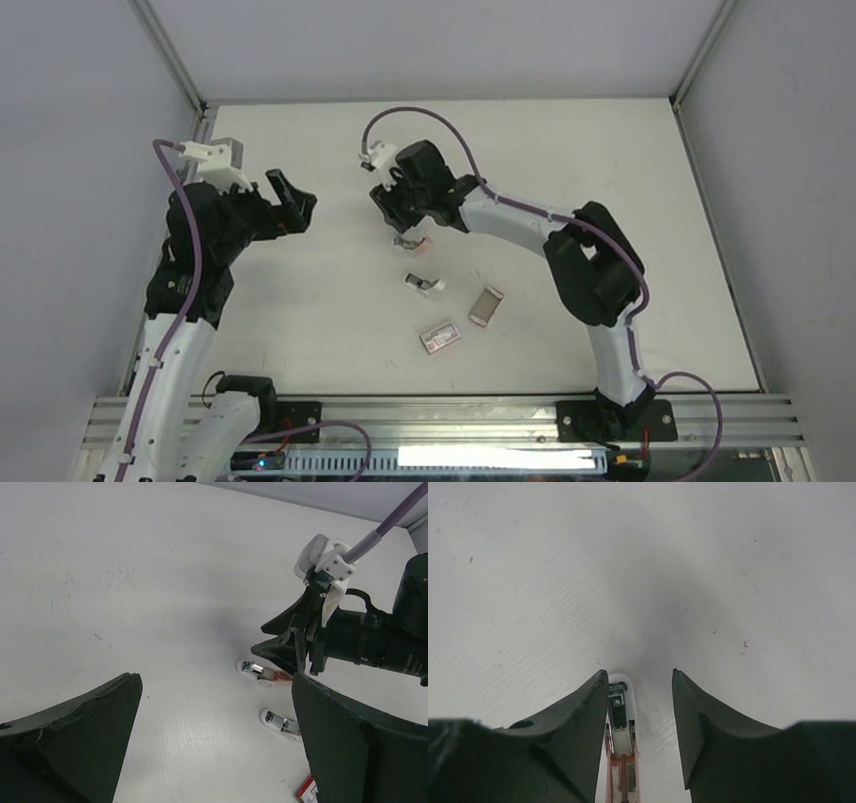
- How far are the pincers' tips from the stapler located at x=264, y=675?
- 290 millimetres
